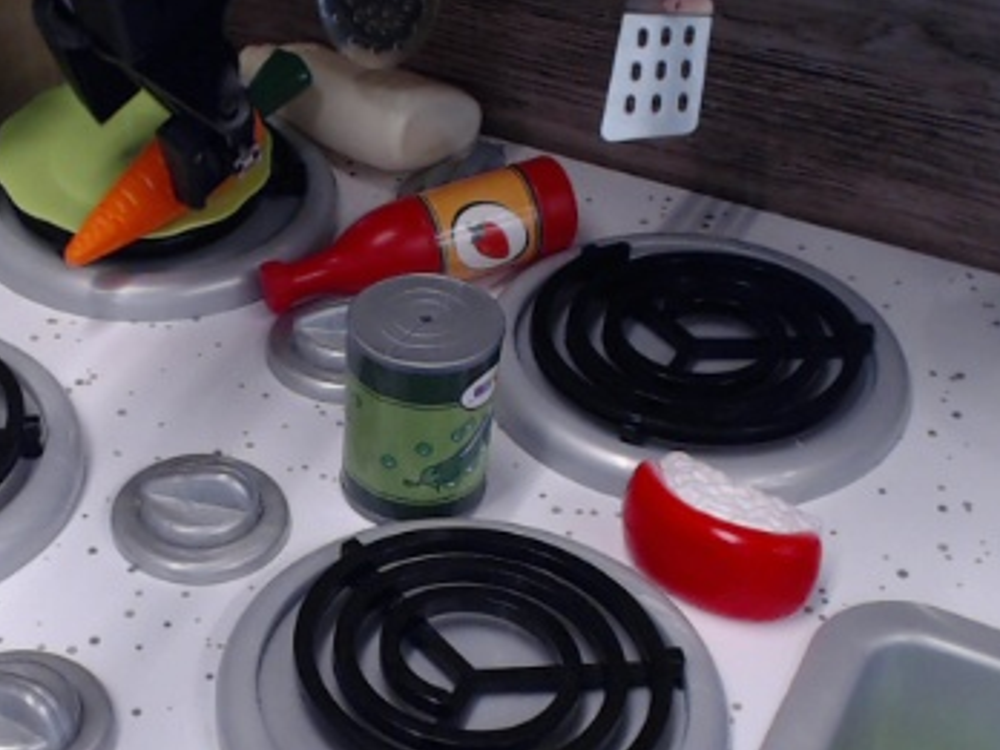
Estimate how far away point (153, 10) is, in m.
0.517
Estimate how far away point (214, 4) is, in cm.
53.5
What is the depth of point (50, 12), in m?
0.558
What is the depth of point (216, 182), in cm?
58.4
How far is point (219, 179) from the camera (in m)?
0.583
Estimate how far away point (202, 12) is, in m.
0.535
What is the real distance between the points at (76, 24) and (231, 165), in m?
0.074
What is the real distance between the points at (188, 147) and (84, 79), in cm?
7.4
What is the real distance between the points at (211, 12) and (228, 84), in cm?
2.6
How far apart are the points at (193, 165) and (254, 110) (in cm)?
2.5
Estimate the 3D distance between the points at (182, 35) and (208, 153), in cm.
3.6
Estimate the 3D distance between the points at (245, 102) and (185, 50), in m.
0.027
